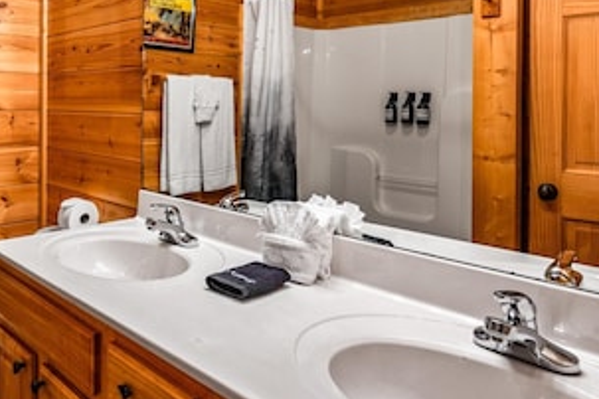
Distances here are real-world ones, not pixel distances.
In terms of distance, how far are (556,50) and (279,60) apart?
674mm

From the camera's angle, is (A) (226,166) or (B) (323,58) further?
(A) (226,166)

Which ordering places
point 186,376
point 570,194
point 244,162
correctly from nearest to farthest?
point 186,376, point 570,194, point 244,162

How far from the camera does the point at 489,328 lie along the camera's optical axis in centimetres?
99

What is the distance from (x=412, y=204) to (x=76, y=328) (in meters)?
0.78

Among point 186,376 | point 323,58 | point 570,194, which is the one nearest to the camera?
point 186,376

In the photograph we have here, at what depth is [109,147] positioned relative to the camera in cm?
188

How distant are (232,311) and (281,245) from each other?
23cm

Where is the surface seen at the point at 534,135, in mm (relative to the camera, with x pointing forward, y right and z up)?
(1093, 428, 131)

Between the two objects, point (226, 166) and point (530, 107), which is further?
point (226, 166)

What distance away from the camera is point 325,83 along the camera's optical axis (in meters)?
1.35

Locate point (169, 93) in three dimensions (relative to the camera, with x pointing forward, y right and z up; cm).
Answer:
(171, -45, 36)

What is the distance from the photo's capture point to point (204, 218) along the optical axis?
1.62 metres

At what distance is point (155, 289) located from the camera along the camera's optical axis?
1113 millimetres

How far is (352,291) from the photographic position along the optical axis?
47.6 inches

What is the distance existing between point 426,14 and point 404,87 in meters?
0.17

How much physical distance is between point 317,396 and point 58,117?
6.05ft

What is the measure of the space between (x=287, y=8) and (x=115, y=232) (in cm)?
86

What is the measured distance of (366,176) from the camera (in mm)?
1327

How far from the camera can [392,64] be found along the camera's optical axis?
124cm

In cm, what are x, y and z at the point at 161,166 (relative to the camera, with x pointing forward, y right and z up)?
(176, -49, 11)

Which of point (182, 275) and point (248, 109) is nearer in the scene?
point (182, 275)

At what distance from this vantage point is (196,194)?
1.70 meters
